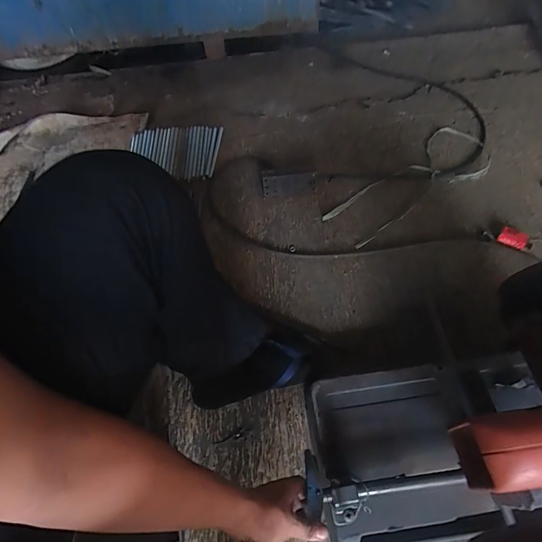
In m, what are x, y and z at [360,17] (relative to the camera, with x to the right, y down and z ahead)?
(0.299, -0.845, 1.107)

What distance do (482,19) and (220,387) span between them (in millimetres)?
1461

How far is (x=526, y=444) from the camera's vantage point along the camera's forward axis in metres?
0.154

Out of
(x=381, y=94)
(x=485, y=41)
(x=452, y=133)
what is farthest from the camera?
(x=485, y=41)

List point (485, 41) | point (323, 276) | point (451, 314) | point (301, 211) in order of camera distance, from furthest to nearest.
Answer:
point (485, 41)
point (301, 211)
point (323, 276)
point (451, 314)

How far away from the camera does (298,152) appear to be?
888mm

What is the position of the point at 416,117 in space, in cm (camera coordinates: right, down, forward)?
(40.6, -42.8, 92.5)

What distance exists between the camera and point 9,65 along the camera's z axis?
4.256 feet

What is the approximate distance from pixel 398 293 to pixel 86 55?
4.326 feet

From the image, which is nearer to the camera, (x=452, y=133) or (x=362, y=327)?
(x=362, y=327)

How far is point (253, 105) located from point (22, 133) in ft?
2.458

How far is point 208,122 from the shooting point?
0.976m

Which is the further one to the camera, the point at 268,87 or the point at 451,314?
the point at 268,87

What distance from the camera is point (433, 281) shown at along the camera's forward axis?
688 millimetres

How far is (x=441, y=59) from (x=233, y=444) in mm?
1278

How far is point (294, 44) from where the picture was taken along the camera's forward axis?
1.058 meters

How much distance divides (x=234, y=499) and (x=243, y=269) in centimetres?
49.5

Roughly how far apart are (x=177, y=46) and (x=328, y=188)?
72.8 centimetres

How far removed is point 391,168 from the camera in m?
0.845

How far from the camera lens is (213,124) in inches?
38.49

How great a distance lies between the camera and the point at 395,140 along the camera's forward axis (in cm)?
88.6

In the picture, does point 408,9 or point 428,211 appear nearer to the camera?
point 428,211

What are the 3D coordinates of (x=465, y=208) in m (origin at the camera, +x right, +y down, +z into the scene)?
(0.458, -0.147, 0.781)
